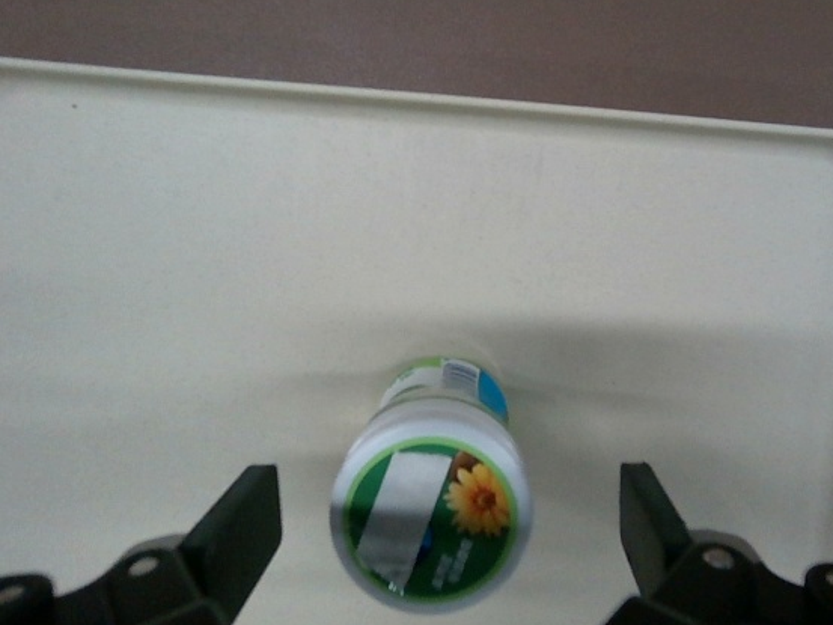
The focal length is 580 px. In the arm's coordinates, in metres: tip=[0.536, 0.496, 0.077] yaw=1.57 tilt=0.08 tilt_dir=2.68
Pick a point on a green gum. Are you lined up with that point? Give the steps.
Green gum: at (433, 523)
Spot straight below the gripper: (452, 468)
Error right in the picture ≈ -0.005 m
Error up in the picture ≈ -0.012 m
Picture right, in the arm's axes = (cos(yaw), sin(yaw)) = (cos(1.57), sin(1.57)) = (0.001, 1.000)
Picture up, in the arm's axes = (-sin(yaw), cos(yaw)) = (-1.000, 0.001)
Move = error right × picture right + error up × picture up = -0.005 × (0.001, 1.000) + (-0.012) × (-1.000, 0.001) = (0.012, -0.005) m
New position = tip + move = (0.536, 0.496) + (0.012, -0.005) = (0.548, 0.491) m
Length of the move = √(0.012² + (-0.005)²) = 0.013 m
Lined up (within 0.02 m)? 0.013 < 0.02, so yes
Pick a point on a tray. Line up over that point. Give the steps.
Tray: at (183, 210)
Spot straight below the gripper: (452, 468)
Error right in the picture ≈ -0.105 m
Error up in the picture ≈ 0.074 m
Picture right, in the arm's axes = (cos(yaw), sin(yaw)) = (cos(1.57), sin(1.57)) = (0.001, 1.000)
Picture up, in the arm's axes = (-sin(yaw), cos(yaw)) = (-1.000, 0.001)
Move = error right × picture right + error up × picture up = -0.105 × (0.001, 1.000) + 0.074 × (-1.000, 0.001) = (-0.074, -0.105) m
New position = tip + move = (0.536, 0.496) + (-0.074, -0.105) = (0.462, 0.391) m
Length of the move = √((-0.074)² + (-0.105)²) = 0.128 m
Lined up before the move (within 0.02 m)? 0.128 ≥ 0.02, so no
